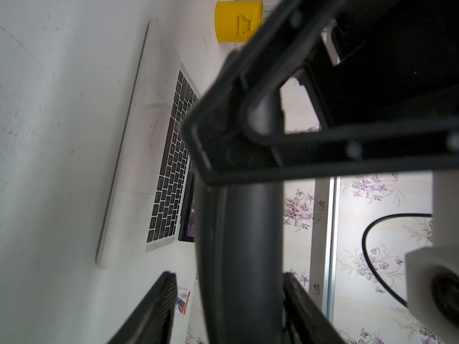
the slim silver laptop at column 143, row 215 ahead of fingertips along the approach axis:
0.17 m
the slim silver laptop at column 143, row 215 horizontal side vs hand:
left
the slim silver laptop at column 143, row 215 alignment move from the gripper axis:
left 0.12 m, down 0.11 m
